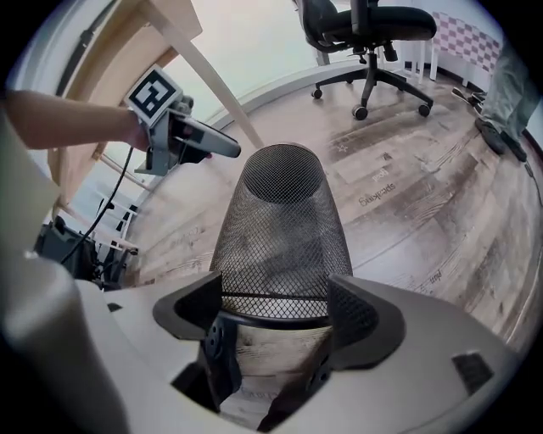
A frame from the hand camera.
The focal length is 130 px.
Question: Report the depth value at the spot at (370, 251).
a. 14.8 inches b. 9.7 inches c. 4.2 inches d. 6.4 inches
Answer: b.

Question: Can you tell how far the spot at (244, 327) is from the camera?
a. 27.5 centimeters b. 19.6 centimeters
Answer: a.

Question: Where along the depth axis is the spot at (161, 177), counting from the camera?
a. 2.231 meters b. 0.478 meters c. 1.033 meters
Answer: c.

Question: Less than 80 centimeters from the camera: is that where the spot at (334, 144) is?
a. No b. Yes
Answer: b.

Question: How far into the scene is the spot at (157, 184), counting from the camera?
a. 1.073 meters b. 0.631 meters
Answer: a.

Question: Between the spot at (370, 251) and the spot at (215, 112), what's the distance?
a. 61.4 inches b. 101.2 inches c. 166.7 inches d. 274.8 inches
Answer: a.

